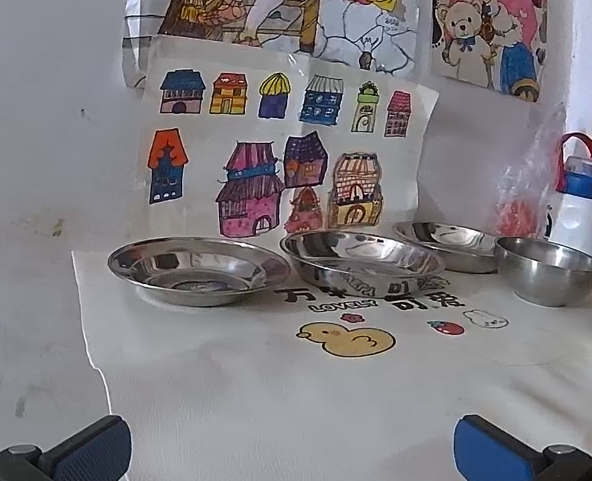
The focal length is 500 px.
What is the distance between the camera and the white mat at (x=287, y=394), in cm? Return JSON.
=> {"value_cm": 28.0}
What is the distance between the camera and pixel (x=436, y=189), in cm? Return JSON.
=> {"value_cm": 70.8}
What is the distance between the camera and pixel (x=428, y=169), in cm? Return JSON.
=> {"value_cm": 69.3}
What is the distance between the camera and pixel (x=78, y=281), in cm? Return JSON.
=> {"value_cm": 43.2}
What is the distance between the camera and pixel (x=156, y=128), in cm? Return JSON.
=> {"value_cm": 51.7}
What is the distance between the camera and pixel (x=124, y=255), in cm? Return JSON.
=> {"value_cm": 43.5}
